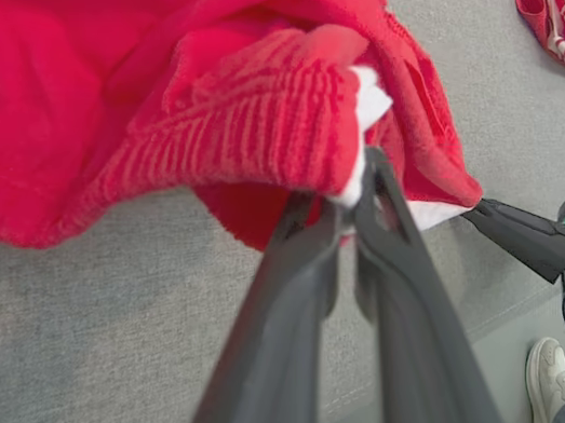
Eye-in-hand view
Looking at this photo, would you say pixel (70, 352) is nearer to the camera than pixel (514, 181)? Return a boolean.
True
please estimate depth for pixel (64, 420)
6.9 in from the camera.
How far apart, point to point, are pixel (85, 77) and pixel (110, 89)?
That's roughly 0.3 in.
